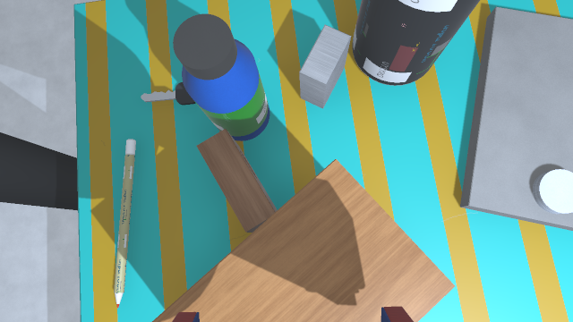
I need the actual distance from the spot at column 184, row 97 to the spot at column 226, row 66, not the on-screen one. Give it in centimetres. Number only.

12.4

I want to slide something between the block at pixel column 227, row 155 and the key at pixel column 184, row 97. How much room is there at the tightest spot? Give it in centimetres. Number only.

4.8

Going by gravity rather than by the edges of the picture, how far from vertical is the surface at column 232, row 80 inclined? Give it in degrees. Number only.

21

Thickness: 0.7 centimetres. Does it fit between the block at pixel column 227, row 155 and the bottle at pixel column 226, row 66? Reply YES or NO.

NO

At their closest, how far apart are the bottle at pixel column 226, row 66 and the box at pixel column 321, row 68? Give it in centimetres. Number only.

2.6

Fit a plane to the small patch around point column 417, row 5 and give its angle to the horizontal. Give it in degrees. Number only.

90

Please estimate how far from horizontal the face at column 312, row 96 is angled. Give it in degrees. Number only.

90

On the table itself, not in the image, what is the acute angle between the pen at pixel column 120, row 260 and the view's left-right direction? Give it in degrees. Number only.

90

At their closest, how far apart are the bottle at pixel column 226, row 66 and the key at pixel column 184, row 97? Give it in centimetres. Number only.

1.5

